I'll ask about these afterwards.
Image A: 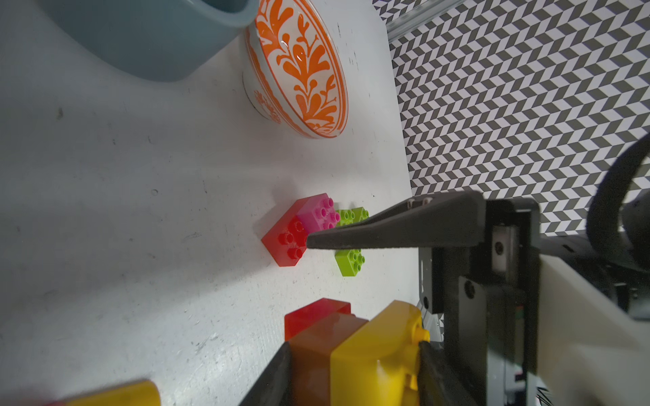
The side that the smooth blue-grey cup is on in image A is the left.
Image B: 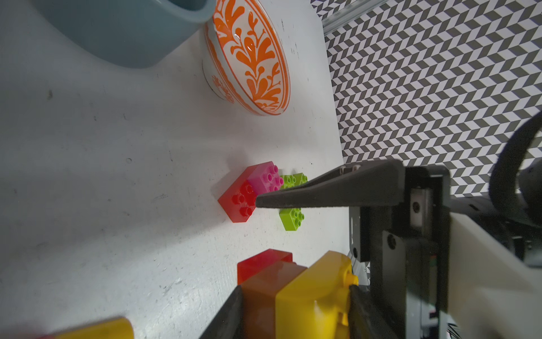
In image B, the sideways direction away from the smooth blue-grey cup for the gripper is right.
